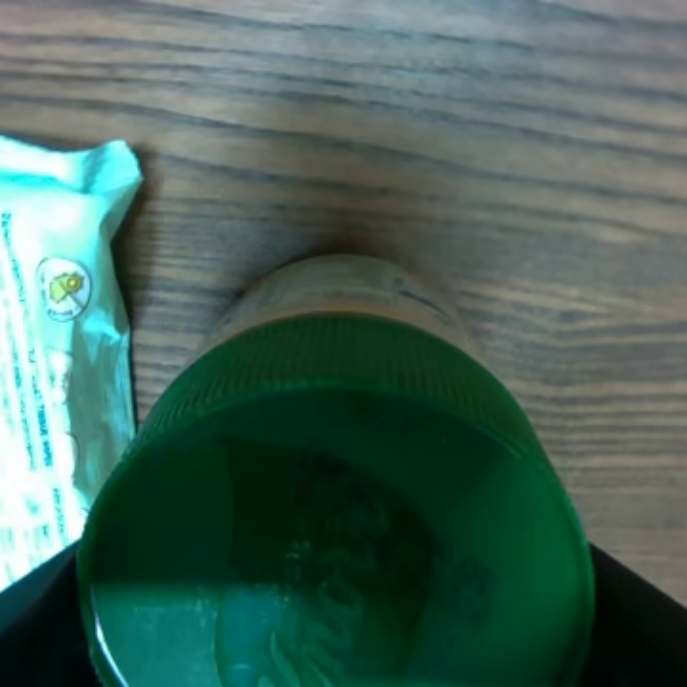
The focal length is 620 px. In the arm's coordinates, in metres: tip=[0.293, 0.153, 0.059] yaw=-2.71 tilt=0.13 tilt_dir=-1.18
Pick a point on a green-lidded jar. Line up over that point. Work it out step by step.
Green-lidded jar: at (336, 544)
Going straight down, the gripper lands at: (341, 400)
Offset right in the picture ≈ -0.001 m
Offset up in the picture ≈ 0.020 m, ignoring height (the point only appears below the landing spot because of the viewpoint)
Picture right, in the arm's axes = (cos(yaw), sin(yaw)) = (cos(-2.71), sin(-2.71)) = (-0.908, -0.418)
Picture up, in the arm's axes = (-sin(yaw), cos(yaw)) = (0.418, -0.908)
Move = offset right · picture right + offset up · picture up = -0.001 · (-0.908, -0.418) + 0.020 · (0.418, -0.908) = (0.009, -0.018) m
New position = tip + move = (0.293, 0.153) + (0.009, -0.018) = (0.302, 0.135) m
Length of the move = √(0.009² + (-0.018)²) = 0.02012 m
Lined up already (within 0.02 m)? 0.02012 ≥ 0.02, so no
